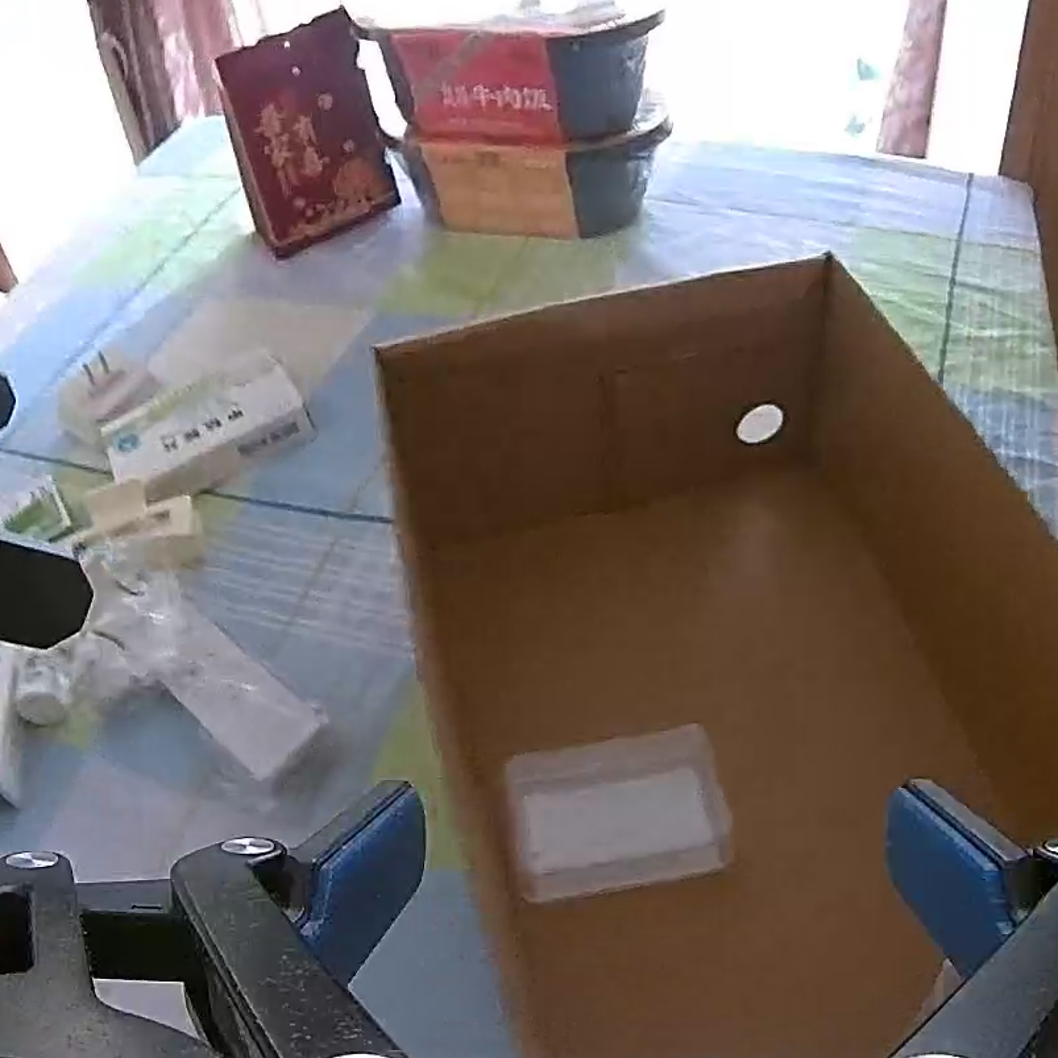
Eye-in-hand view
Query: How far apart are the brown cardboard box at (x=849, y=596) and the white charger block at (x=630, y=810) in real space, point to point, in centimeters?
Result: Approximately 15.3 centimeters.
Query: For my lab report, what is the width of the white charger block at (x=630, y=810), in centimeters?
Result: Approximately 8.6 centimeters.
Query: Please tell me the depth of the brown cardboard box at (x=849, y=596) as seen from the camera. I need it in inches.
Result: Approximately 18.4 inches.
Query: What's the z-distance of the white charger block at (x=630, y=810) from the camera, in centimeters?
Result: Approximately 39.3 centimeters.
